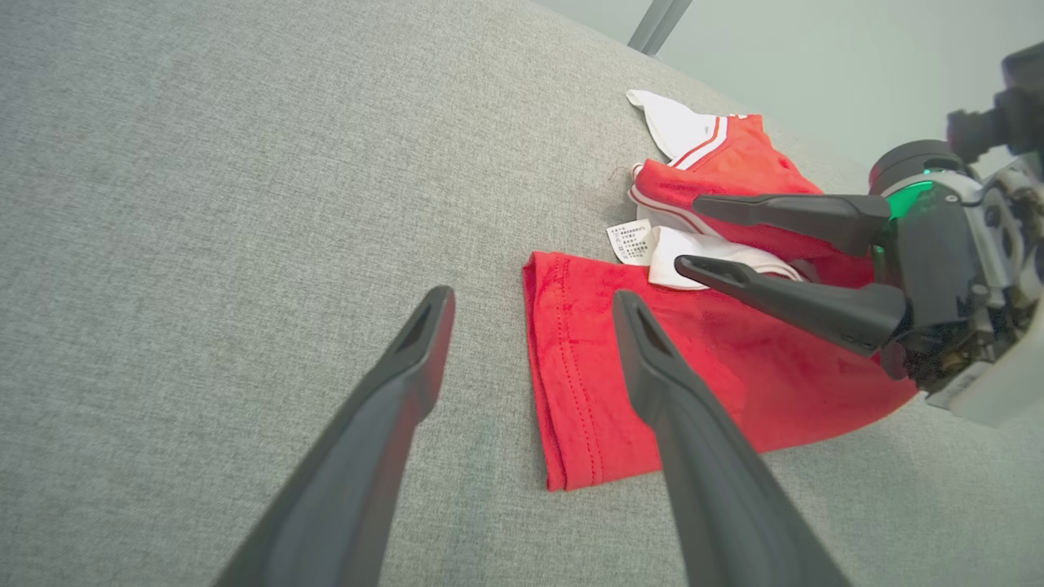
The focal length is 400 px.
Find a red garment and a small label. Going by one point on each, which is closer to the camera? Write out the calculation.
Red garment: pixel (802, 392), depth ≈ 19.9 cm
Small label: pixel (629, 235), depth ≈ 22.8 cm
Comparison: 19.9 < 22.8
Closer to the camera: red garment
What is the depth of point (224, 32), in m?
0.203
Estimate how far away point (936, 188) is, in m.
0.159
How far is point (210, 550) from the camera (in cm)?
12.3
